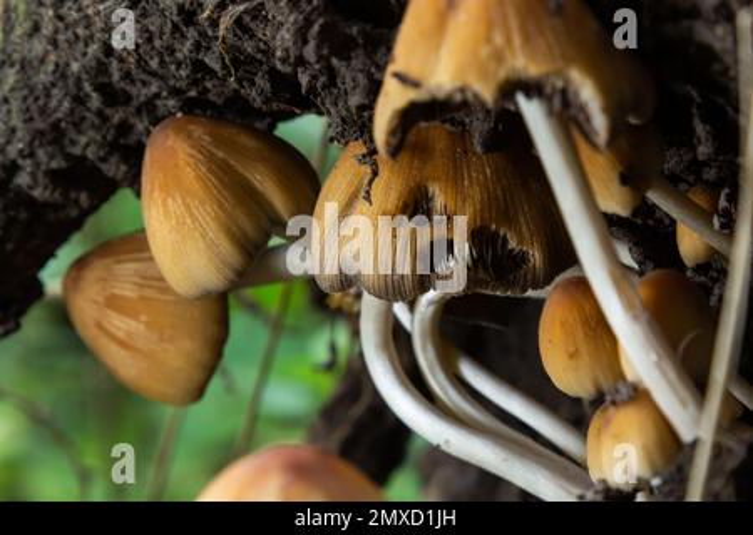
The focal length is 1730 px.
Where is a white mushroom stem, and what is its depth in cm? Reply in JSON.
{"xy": [611, 271], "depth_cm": 15.7}
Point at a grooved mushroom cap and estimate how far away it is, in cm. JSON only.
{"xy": [449, 191], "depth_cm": 17.4}
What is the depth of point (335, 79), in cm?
17.3
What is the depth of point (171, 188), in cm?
19.2
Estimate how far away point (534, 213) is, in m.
0.175
